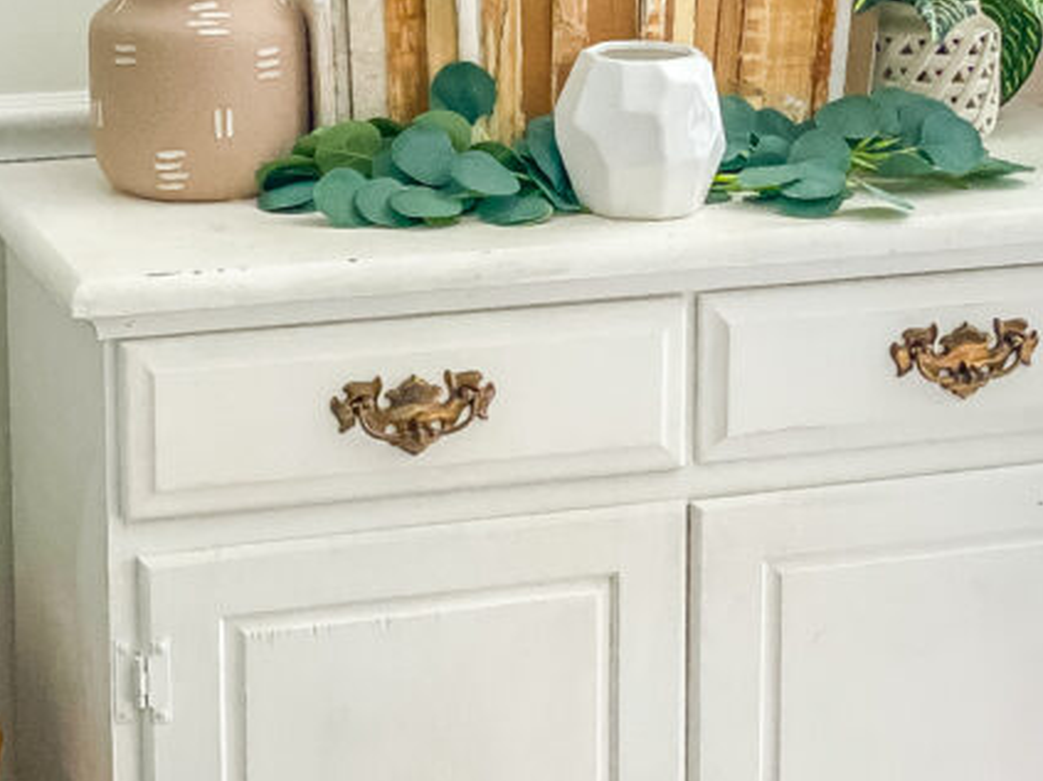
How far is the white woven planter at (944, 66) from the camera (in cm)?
224.2
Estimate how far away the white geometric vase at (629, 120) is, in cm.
195.3
